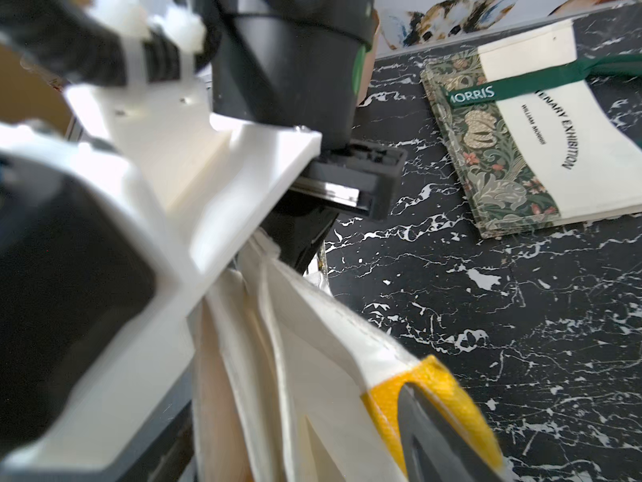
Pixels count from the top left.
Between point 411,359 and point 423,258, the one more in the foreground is point 411,359.
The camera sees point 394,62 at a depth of 58.1 centimeters.
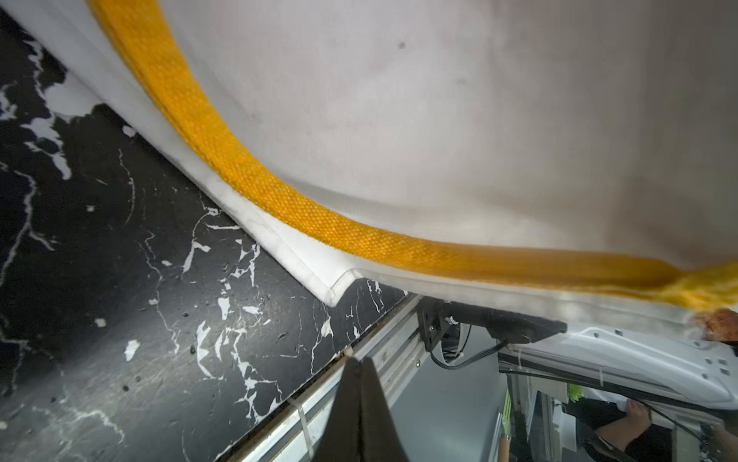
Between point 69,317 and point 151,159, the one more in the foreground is point 69,317.
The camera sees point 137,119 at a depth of 14.1 centimeters.
